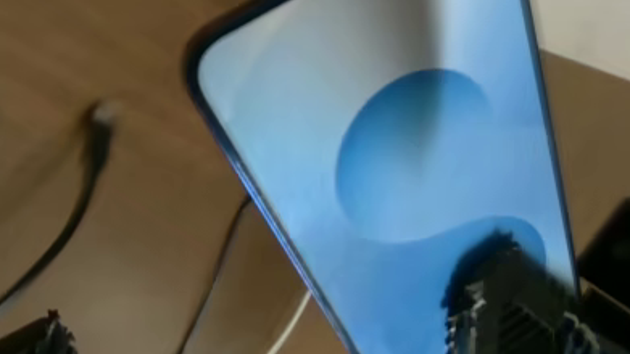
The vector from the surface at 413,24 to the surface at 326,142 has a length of 1.2 in.
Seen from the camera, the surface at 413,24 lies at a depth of 4.3 in.
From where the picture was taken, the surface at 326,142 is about 4.5 in away.
